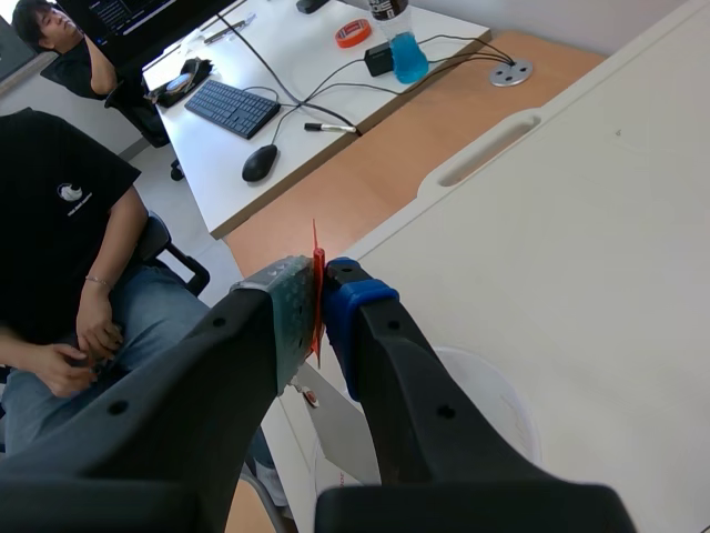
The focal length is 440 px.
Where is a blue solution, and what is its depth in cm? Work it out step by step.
Location: (407, 56)
Endpoints: (396, 36), (418, 80)
Span in pixels = sqrt((418 - 396)^2 + (80 - 36)^2) = 49 px
True span: about 9.1 cm
Distance from the camera = focal length * true span / span in pixels = 440 * 9.1 / 49 = 81.7 cm
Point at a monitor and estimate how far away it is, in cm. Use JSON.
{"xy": [131, 30], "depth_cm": 104.1}
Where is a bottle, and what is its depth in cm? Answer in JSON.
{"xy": [393, 17], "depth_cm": 77.5}
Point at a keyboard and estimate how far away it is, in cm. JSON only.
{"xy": [242, 111], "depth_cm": 106.2}
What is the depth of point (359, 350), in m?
0.102
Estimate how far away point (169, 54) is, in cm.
163.3
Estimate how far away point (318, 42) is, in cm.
114.5
